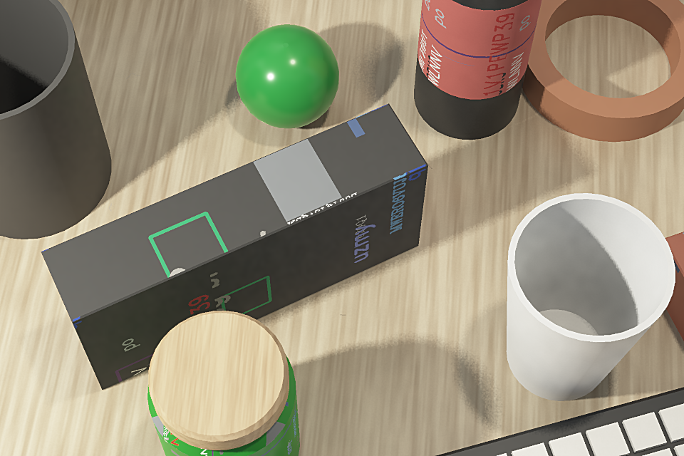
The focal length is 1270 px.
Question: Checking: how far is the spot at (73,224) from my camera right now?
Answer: About 68.3cm.

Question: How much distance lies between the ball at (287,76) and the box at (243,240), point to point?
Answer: About 12.0cm.

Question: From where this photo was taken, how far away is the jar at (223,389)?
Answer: About 53.6cm.

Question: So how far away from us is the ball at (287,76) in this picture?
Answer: About 66.8cm.

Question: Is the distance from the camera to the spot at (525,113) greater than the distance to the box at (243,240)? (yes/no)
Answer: Yes.

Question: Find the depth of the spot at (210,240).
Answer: About 58.5cm.

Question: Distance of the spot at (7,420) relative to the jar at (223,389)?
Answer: About 15.3cm.

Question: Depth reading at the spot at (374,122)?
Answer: About 61.7cm.

